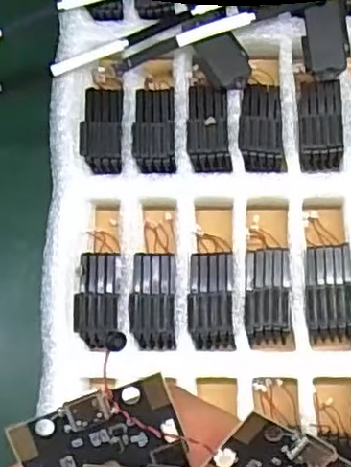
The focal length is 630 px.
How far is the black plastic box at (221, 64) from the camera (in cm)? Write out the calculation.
Endpoints: (214, 36), (232, 88)
Real span ≈ 2.6 cm
Span in pixels = √((232 − 214)² + (88 − 36)²) = 55 px
Depth = focal length × real span / span in pixels = 630 × 2.6 / 55 = 29.8 cm
